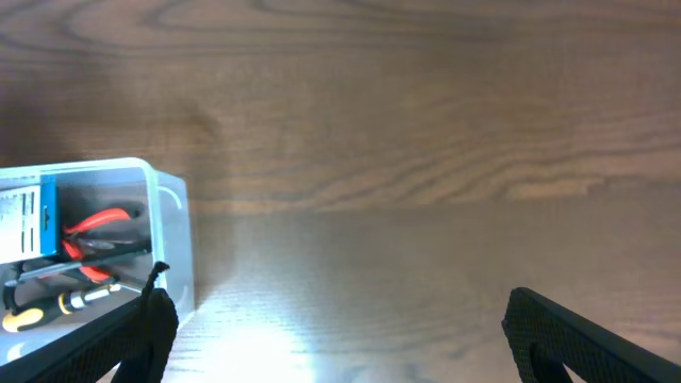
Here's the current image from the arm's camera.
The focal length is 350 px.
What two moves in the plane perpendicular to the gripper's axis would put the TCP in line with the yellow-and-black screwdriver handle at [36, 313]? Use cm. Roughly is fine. left 32 centimetres and down 20 centimetres
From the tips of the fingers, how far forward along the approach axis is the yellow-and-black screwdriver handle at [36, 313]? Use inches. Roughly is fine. around 8 inches
